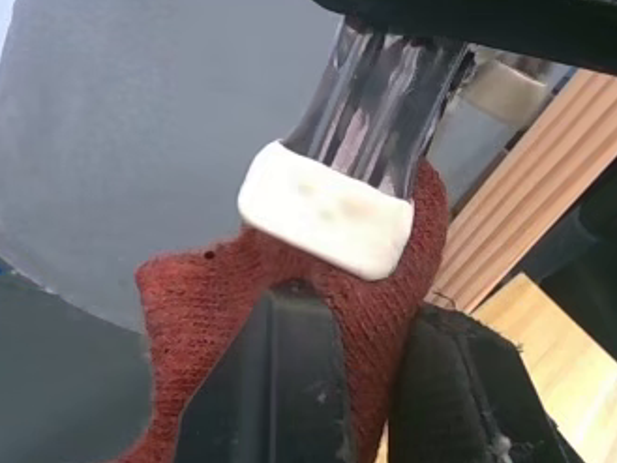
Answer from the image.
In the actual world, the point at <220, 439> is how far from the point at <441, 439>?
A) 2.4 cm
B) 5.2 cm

A

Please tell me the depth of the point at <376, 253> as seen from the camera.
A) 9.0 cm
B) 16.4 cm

A

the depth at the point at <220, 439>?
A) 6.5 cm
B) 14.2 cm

A

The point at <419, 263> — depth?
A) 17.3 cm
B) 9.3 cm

B

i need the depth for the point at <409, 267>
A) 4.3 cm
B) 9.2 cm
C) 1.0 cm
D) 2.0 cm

B

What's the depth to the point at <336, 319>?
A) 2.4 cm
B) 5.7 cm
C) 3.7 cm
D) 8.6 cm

D

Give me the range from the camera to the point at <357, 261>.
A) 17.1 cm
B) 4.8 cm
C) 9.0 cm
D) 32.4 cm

C

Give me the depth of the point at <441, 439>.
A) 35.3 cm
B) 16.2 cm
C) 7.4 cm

C

